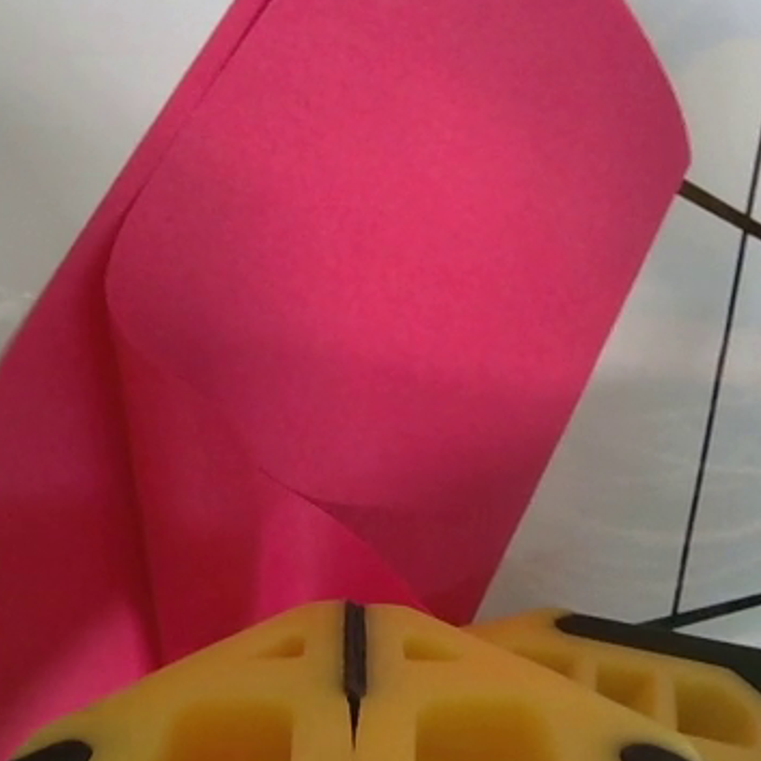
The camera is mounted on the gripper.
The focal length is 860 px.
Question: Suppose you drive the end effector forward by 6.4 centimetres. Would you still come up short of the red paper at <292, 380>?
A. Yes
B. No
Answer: B

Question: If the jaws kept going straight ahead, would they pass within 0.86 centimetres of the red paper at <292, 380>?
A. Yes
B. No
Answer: B

